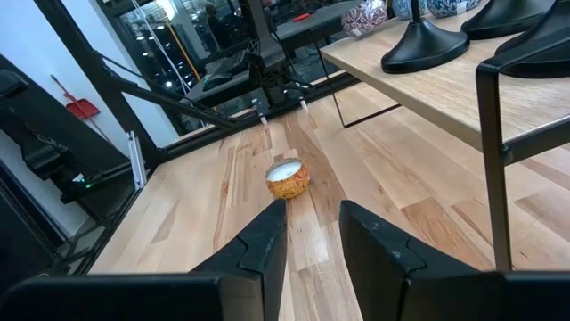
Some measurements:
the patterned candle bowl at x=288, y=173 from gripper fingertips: 289 millimeters
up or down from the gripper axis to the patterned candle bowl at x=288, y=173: down
